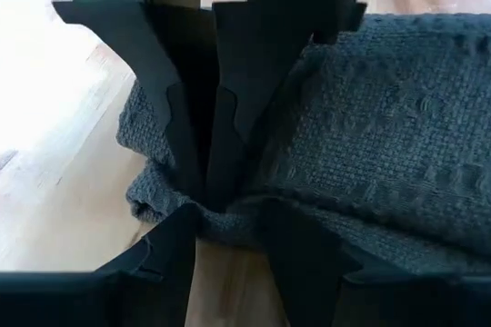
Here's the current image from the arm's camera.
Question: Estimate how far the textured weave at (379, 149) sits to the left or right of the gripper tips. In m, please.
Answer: right by 0.046

